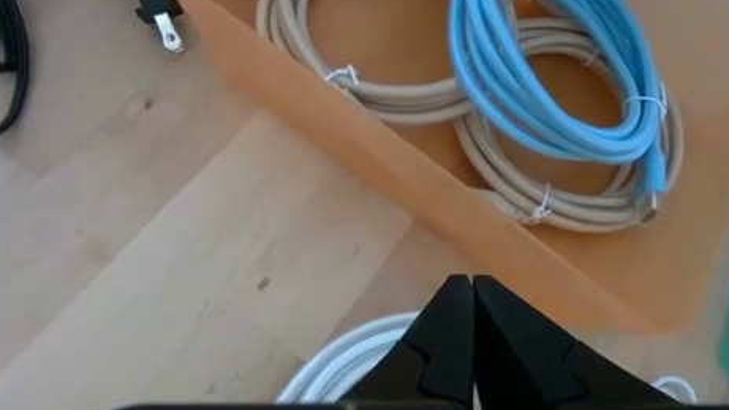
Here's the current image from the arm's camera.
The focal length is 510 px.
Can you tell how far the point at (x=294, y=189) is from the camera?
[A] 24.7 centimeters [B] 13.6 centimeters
A

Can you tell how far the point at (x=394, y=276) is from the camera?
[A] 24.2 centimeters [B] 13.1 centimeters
A

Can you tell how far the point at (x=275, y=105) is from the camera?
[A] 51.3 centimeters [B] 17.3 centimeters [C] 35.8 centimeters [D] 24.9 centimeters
D

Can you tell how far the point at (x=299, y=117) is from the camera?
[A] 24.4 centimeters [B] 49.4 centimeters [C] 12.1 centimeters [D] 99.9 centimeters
A

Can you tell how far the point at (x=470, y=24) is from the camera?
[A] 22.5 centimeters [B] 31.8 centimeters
A

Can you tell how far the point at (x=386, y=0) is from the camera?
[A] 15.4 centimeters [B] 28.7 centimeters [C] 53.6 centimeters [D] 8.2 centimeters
B

